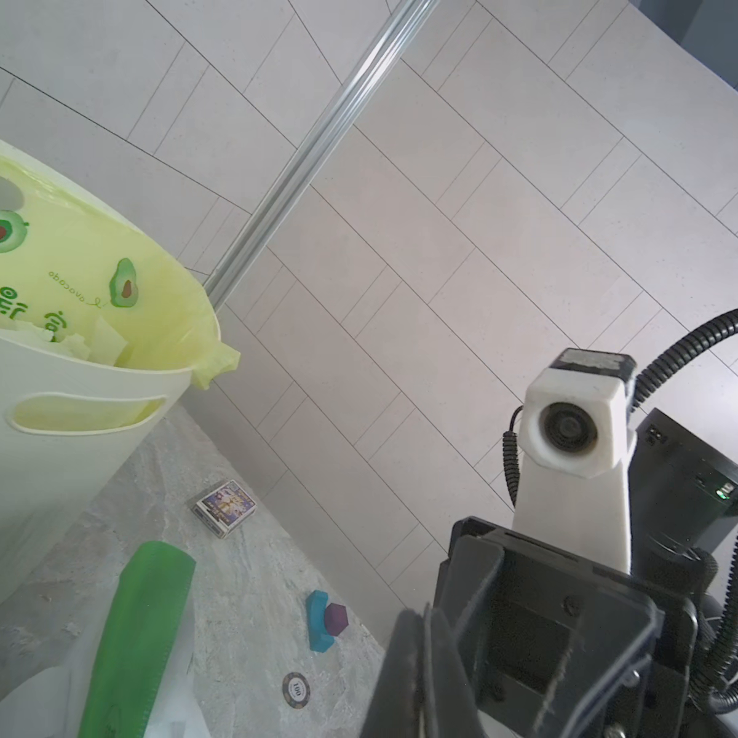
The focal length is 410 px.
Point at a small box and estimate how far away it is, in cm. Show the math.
Pixel: (226, 505)
Endpoints: (205, 523), (243, 490)
Span in pixels = √((243 − 205)² + (523 − 490)²) = 50 px
Actual span ≈ 7.5 cm
Depth = focal length × actual span / span in pixels = 410 × 7.5 / 50 = 61.5 cm
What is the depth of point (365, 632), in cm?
66.6
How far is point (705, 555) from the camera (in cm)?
22.2
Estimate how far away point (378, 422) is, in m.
0.72
